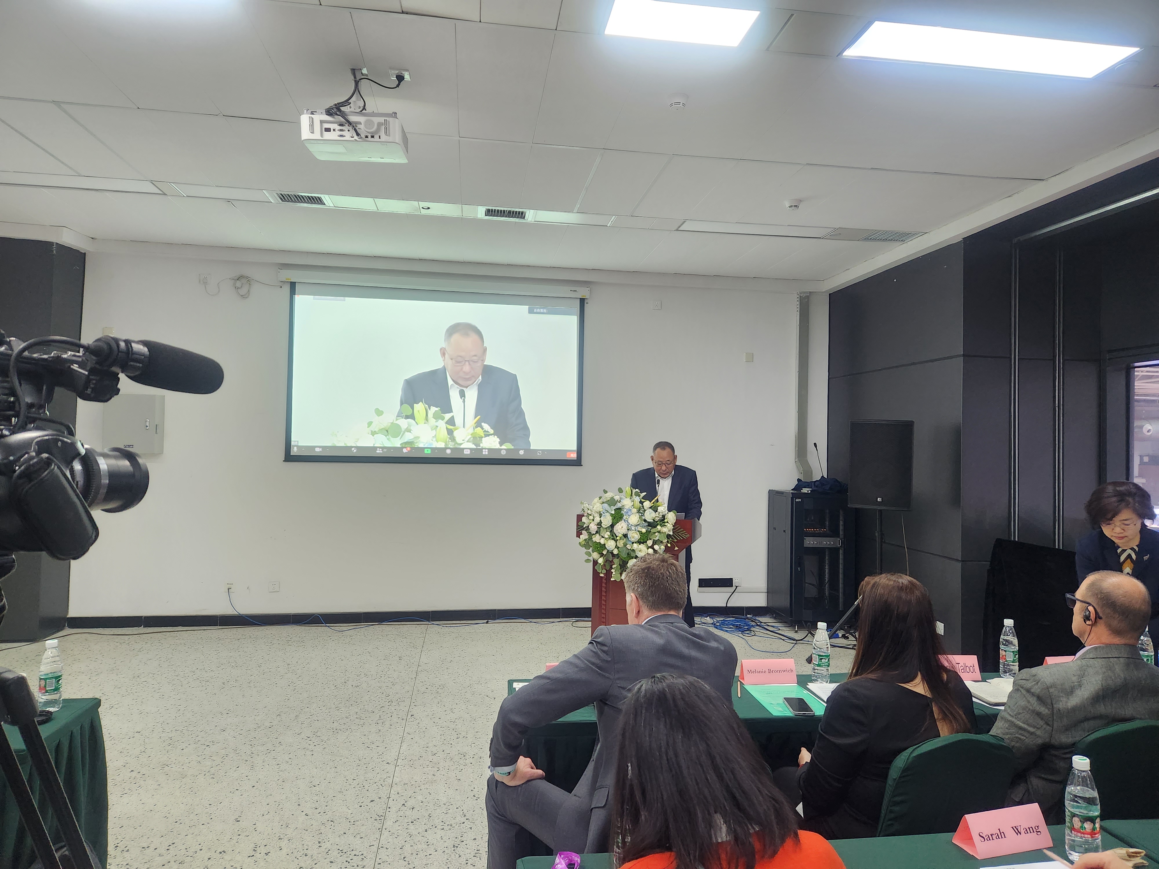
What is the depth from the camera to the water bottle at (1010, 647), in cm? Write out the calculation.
Edges: (1007, 618), (1009, 677)
Actual size parallel to the image plane ≈ 24.3 cm
Apparent size = √((1009 − 1007)² + (677 − 618)²) = 59 px
Focal length ≈ 770 px
Depth = focal length × actual size / apparent size = 770 × 24.3 / 59 = 317.1 cm
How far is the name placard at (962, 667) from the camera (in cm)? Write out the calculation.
Edges: (941, 663), (978, 664)
Actual size parallel to the image plane ≈ 15.1 cm
Apparent size = √((978 − 941)² + (664 − 663)²) = 37 px
Depth = focal length × actual size / apparent size = 770 × 15.1 / 37 = 314.2 cm
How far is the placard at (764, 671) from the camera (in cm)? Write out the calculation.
Edges: (739, 672), (795, 671)
Actual size parallel to the image plane ≈ 22.1 cm
Apparent size = √((795 − 739)² + (672 − 671)²) = 56 px
Depth = focal length × actual size / apparent size = 770 × 22.1 / 56 = 303.9 cm
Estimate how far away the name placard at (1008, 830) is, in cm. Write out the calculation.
Edges: (952, 840), (1046, 824)
Actual size parallel to the image plane ≈ 21.8 cm
Apparent size = √((1046 − 952)² + (840 − 824)²) = 95 px
Depth = focal length × actual size / apparent size = 770 × 21.8 / 95 = 176.7 cm
